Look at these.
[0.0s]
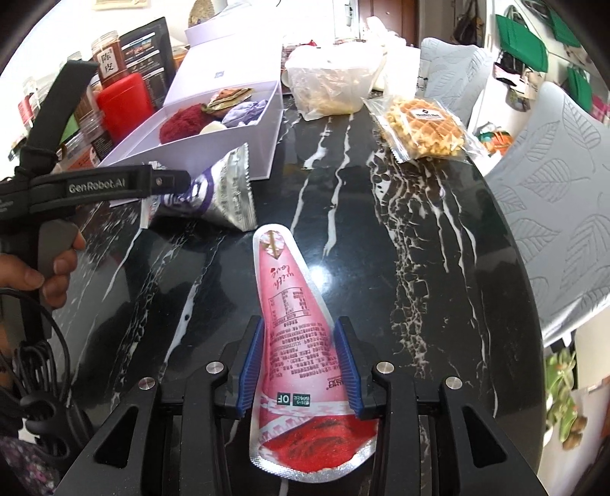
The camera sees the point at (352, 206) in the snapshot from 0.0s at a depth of 7.3 in.
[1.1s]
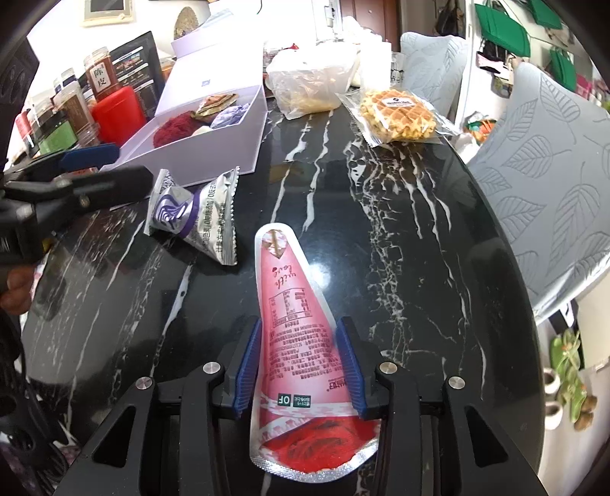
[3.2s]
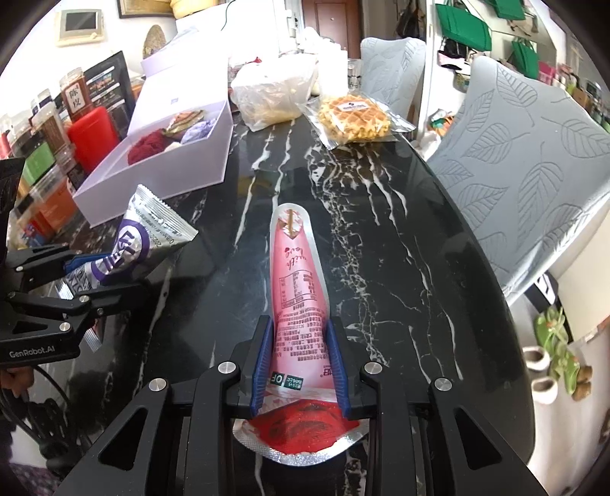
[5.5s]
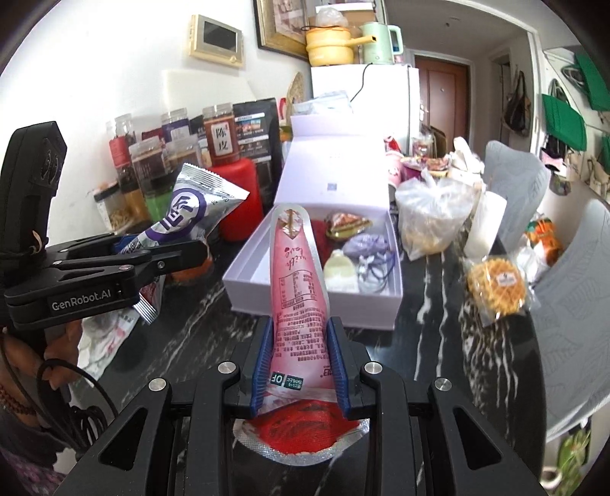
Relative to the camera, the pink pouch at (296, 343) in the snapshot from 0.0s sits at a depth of 4.4 in.
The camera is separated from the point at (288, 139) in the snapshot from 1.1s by 10.8 in.
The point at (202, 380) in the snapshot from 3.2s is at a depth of 2.7 in.
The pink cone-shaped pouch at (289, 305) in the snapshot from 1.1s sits 5.0 in from the camera.
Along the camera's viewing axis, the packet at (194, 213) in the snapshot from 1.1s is 5.9 in out.
